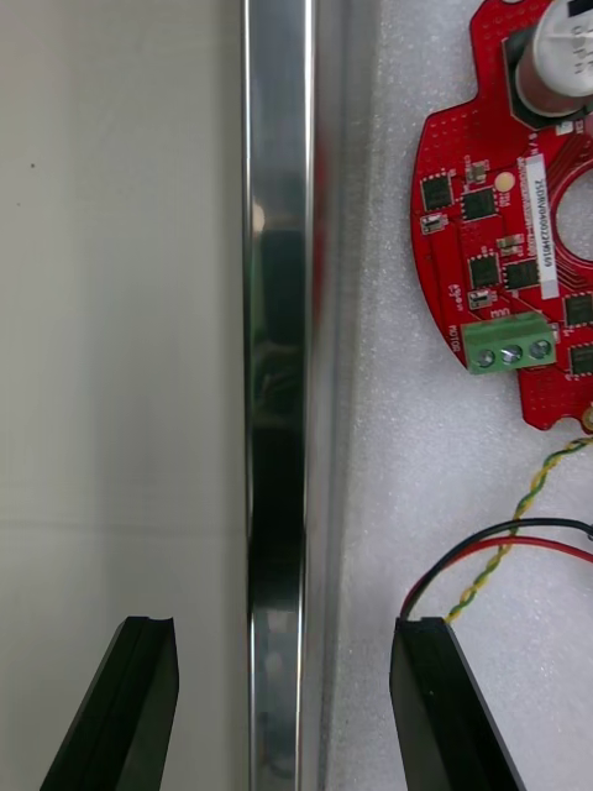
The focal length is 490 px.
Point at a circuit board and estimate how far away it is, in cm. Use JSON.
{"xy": [494, 247], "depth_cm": 10.0}
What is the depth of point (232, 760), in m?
0.15
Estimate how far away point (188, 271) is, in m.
0.11
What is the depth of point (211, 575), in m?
0.13
